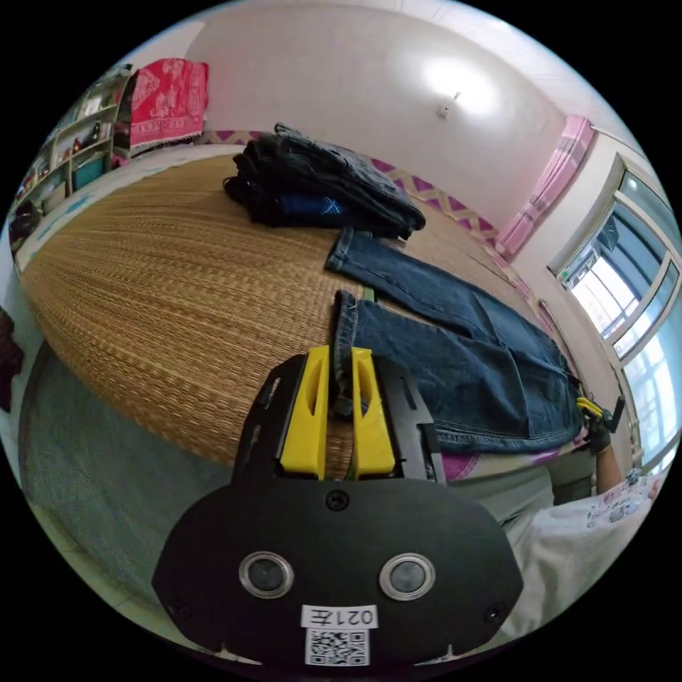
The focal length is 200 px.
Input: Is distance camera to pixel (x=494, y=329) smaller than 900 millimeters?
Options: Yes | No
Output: Yes
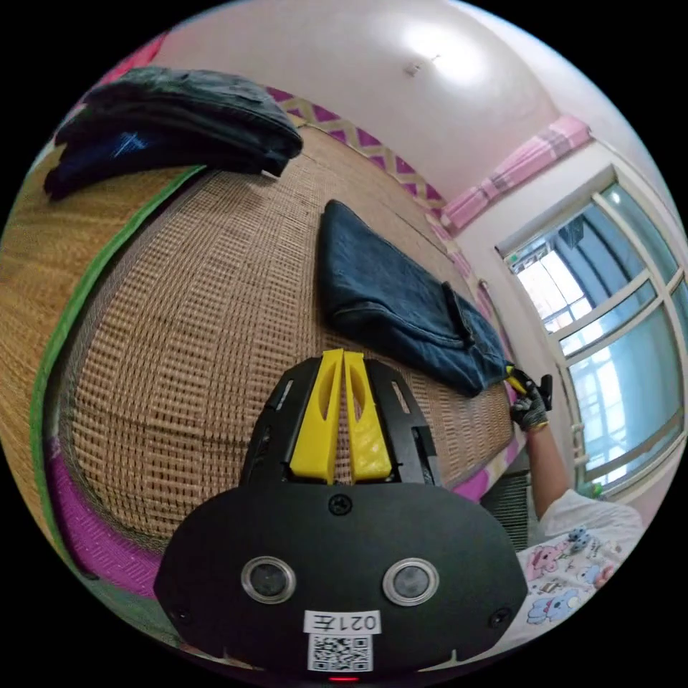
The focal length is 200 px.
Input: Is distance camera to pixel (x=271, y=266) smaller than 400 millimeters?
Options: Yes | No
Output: Yes
